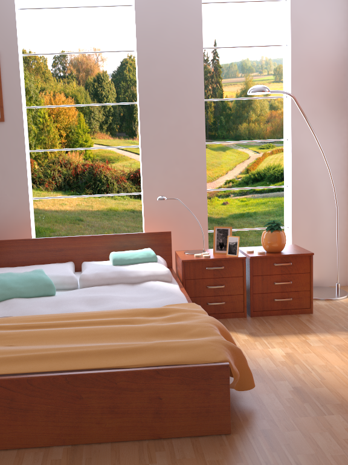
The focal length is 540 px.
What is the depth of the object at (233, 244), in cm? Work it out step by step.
Endpoints: (233, 236), (232, 256)
Physical size ≈ 13.5 cm
Size in pixels = √((233 - 232)² + (256 - 236)²) = 20 px
Depth = focal length · physical size / size in pixels = 540 · 13.5 / 20 = 364.5 cm
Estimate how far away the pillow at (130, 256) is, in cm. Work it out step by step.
Endpoints: (109, 260), (156, 255)
Physical size ≈ 33.5 cm
Size in pixels = √((156 - 109)² + (260 - 255)²) = 47 px
Depth = focal length · physical size / size in pixels = 540 · 33.5 / 47 = 384.9 cm
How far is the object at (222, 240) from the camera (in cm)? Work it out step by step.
Endpoints: (223, 226), (222, 254)
Physical size ≈ 19.2 cm
Size in pixels = √((223 - 222)² + (254 - 226)²) = 28 px
Depth = focal length · physical size / size in pixels = 540 · 19.2 / 28 = 370.3 cm
